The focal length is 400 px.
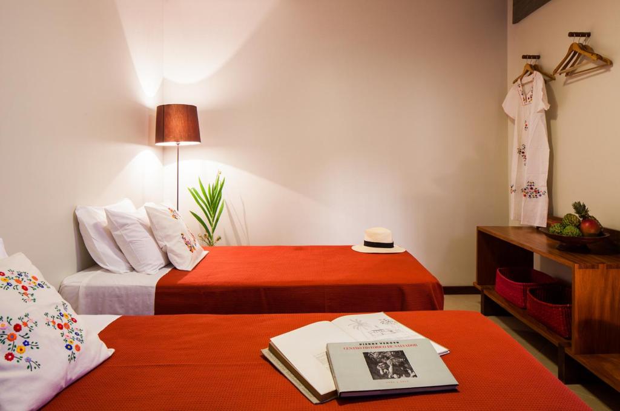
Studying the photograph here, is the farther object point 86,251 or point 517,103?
point 517,103

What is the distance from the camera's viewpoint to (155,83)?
3.53 metres

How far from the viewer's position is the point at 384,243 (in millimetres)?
2930

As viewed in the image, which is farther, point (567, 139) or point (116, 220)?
point (567, 139)

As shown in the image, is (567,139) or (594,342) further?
(567,139)

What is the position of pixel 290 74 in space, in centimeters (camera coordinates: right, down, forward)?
(-18, -123, 374)

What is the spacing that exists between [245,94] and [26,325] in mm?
3007

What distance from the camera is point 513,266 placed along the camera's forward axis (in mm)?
3318

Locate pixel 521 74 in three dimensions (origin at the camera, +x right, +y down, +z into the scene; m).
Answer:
(1.74, -1.08, 3.28)

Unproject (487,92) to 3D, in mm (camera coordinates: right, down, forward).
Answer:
(1671, -1062, 3756)

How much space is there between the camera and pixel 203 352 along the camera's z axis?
127 centimetres

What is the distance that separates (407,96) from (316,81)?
866 millimetres

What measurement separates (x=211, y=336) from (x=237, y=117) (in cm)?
269

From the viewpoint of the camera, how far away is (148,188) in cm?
341

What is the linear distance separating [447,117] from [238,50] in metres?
2.05

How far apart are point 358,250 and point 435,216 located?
127 centimetres

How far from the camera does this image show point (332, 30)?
372 centimetres

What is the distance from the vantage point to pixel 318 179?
3.79 metres

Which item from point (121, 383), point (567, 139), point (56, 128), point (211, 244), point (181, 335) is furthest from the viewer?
point (211, 244)

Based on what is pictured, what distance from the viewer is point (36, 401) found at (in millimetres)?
977

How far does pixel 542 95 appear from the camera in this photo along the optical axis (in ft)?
9.84

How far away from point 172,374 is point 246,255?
1655 mm

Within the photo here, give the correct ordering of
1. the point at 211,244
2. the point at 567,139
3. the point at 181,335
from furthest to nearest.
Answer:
the point at 211,244, the point at 567,139, the point at 181,335
